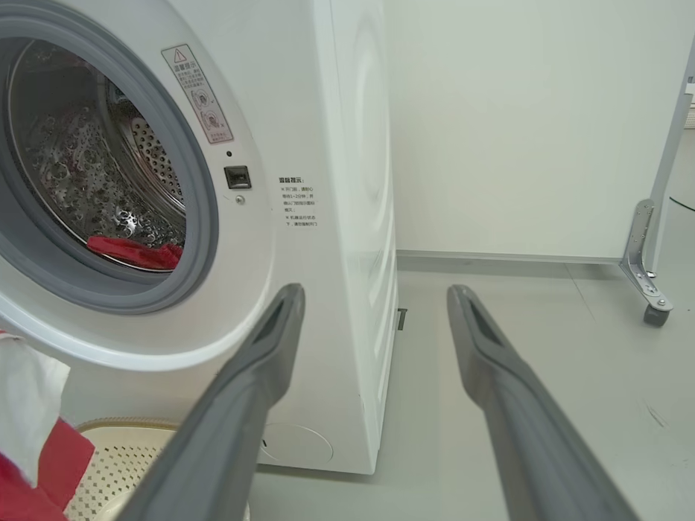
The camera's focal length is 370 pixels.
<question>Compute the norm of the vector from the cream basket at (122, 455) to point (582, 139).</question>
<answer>The cream basket at (122, 455) and point (582, 139) sit about 955 millimeters from each other.</answer>
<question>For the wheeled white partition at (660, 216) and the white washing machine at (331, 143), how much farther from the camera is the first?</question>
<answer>The extra depth of the wheeled white partition at (660, 216) over the white washing machine at (331, 143) is 485 millimeters.</answer>
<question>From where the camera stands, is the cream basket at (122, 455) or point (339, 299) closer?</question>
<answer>Of the cream basket at (122, 455) and point (339, 299), the lower depth value goes to point (339, 299).</answer>
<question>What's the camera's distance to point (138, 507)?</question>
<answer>From the lens, point (138, 507) is about 53 millimeters away.</answer>
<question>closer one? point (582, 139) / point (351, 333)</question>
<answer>Of point (582, 139) and point (351, 333), the shallower in depth is point (351, 333).</answer>
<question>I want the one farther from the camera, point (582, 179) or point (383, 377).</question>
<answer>Looking at point (582, 179) and point (383, 377), the one further back is point (582, 179).</answer>
